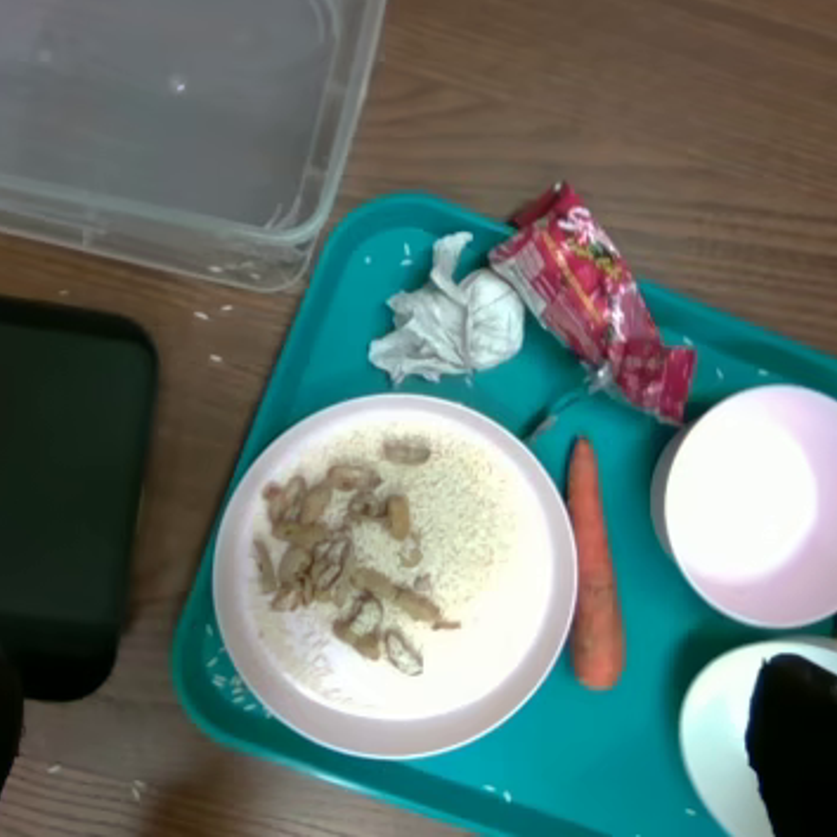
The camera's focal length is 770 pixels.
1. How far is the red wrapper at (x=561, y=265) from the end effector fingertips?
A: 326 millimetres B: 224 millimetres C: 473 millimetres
A
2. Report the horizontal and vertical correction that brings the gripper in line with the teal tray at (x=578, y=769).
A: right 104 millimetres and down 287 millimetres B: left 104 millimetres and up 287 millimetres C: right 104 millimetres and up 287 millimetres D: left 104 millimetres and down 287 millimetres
A
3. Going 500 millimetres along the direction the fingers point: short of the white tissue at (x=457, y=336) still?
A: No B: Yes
A
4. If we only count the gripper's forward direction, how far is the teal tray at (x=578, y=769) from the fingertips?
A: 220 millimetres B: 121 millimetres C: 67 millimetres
A
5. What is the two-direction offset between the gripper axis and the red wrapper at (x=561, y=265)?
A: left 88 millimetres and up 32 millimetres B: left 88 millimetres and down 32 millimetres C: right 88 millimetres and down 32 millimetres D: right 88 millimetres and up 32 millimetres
C
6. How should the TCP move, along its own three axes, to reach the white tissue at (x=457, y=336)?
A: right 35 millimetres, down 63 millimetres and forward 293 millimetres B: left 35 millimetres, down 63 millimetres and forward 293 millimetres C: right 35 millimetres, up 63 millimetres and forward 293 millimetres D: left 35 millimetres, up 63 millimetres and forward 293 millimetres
A
